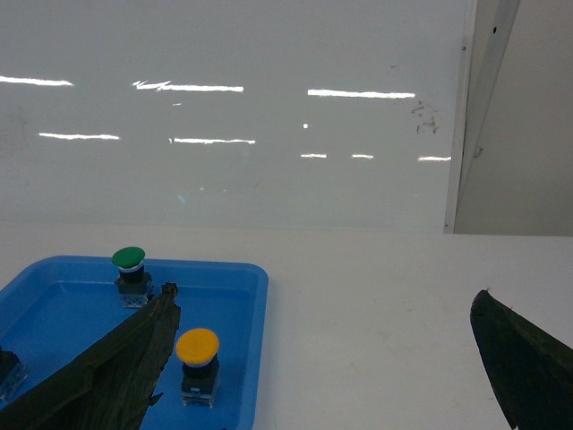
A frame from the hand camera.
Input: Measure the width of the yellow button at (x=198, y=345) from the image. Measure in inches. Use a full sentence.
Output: The width across the yellow button at (x=198, y=345) works out to 1.4 in.
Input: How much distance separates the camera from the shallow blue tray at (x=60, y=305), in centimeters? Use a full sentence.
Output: The distance between the lens and the shallow blue tray at (x=60, y=305) is 46.3 cm.
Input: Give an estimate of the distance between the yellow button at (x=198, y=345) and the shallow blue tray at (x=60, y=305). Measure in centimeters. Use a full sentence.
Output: The yellow button at (x=198, y=345) and the shallow blue tray at (x=60, y=305) sit about 25.7 cm from each other.
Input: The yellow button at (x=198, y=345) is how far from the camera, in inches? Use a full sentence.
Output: The estimated depth of the yellow button at (x=198, y=345) from the camera is 12.8 in.
